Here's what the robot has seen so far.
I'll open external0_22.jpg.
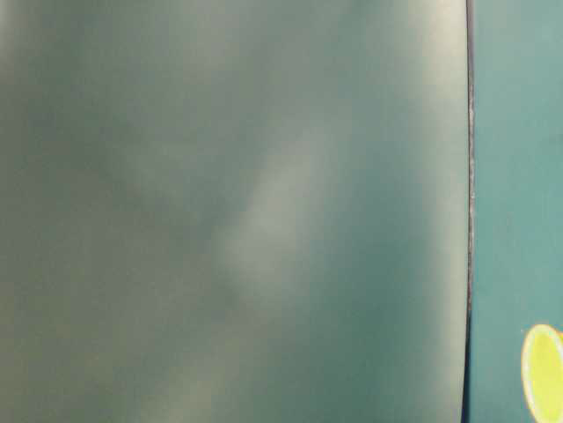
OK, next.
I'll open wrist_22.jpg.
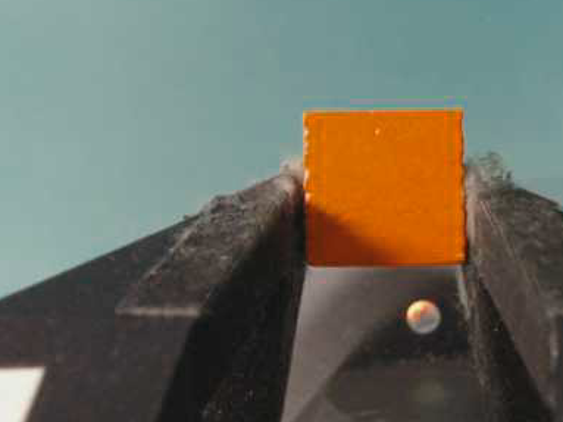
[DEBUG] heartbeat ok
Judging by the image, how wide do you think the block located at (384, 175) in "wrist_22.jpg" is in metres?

0.025 m.

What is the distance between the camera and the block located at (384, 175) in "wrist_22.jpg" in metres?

0.150 m.

